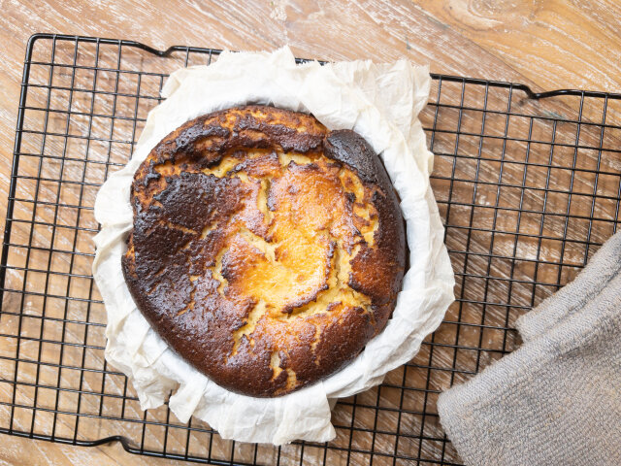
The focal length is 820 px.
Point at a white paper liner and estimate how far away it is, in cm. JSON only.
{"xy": [335, 108], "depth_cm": 50.5}
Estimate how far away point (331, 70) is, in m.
0.51
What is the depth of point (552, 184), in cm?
56.5
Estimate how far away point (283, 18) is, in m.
0.57
